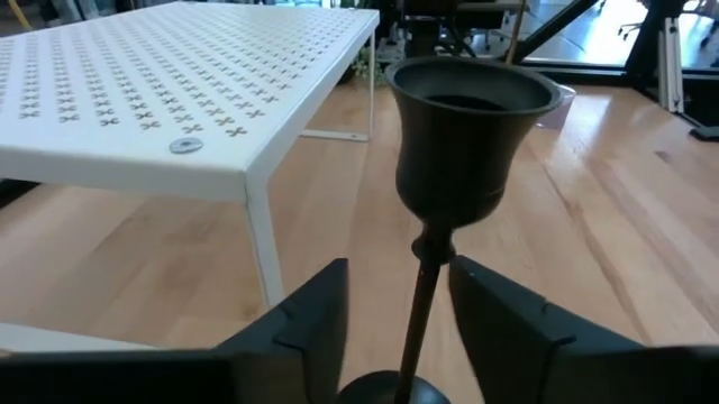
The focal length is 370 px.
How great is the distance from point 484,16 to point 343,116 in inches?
28.26

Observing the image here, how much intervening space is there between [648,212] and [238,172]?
1.194 ft

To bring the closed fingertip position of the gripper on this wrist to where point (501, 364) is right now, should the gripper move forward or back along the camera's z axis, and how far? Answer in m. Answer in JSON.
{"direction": "back", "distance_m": 0.035}

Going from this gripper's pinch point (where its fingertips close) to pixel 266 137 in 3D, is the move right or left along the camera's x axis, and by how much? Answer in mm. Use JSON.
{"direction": "left", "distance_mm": 41}

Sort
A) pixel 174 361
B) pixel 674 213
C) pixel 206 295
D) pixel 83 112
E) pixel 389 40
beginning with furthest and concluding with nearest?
1. pixel 389 40
2. pixel 674 213
3. pixel 206 295
4. pixel 83 112
5. pixel 174 361

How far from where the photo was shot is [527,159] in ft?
1.306

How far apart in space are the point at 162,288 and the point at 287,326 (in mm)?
217

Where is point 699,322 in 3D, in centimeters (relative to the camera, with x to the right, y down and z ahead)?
(21.2, 7.4, 22.7)

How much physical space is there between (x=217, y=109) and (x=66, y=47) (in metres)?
0.153

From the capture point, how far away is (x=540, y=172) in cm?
37.6

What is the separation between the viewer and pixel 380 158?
0.395 meters

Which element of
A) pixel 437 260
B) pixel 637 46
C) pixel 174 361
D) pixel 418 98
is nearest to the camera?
pixel 174 361

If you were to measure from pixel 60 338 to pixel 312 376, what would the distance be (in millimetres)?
224

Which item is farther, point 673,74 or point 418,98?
point 673,74

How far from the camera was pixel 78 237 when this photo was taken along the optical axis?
284mm

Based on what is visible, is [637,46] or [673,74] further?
[637,46]

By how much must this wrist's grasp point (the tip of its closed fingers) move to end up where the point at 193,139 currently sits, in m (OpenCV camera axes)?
(-0.063, -0.040, 0.005)

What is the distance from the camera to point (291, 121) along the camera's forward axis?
5.36 inches

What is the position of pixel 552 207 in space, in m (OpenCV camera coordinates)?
(0.171, 0.001, 0.327)

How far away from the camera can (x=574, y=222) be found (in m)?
0.307

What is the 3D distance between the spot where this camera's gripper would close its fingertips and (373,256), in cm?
16.3

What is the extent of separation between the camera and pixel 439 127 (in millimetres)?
60

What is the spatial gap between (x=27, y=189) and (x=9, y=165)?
0.992 feet

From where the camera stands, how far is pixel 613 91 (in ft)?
1.947

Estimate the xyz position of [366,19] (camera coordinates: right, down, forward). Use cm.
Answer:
(0.4, -15.9, 30.9)

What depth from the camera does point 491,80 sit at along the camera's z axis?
0.078 metres
